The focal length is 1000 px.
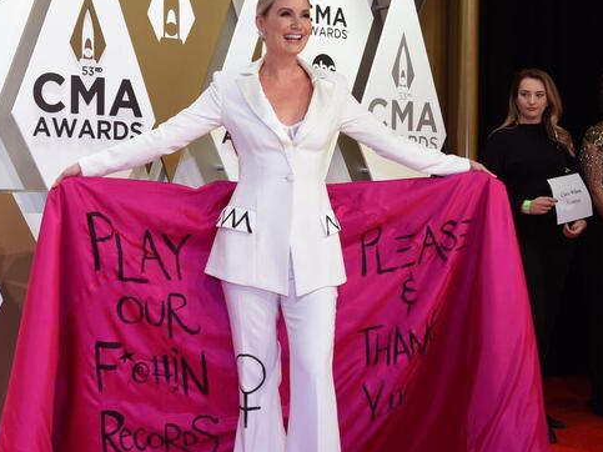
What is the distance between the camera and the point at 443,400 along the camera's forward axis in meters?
3.38

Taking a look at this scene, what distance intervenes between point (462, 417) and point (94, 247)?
4.29 ft

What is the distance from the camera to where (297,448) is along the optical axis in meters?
2.84

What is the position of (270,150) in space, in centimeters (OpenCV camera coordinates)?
(-9, -22, 291)

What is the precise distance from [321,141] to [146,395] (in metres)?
0.98

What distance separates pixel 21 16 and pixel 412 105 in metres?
1.82

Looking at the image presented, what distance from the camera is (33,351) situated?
9.60 feet

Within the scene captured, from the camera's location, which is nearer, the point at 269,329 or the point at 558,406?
the point at 269,329

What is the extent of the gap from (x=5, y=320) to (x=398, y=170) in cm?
192

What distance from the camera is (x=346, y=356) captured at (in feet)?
11.1

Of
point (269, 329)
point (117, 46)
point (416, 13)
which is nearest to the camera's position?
point (269, 329)

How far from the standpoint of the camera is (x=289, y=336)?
292 centimetres

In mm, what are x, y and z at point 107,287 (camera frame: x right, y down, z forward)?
(-608, 194, 3126)

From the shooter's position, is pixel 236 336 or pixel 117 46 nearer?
pixel 236 336

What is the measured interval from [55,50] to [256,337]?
1383 millimetres

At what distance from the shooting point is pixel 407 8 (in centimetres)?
456

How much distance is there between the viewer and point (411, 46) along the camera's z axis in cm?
456

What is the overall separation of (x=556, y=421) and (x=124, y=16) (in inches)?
103

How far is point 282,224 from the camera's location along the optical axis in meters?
2.88

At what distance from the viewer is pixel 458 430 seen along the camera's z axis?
10.8 feet

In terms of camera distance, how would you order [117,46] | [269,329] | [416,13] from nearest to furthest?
1. [269,329]
2. [117,46]
3. [416,13]

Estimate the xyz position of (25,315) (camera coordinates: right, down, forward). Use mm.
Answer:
(-826, 268, 2968)
